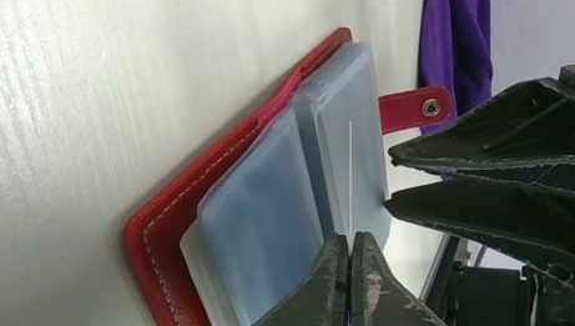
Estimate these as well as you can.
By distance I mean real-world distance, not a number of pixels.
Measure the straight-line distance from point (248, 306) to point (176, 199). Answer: Approximately 1.4 in.
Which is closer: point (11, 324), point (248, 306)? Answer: Closer: point (11, 324)
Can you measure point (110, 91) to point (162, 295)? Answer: 1.9 in
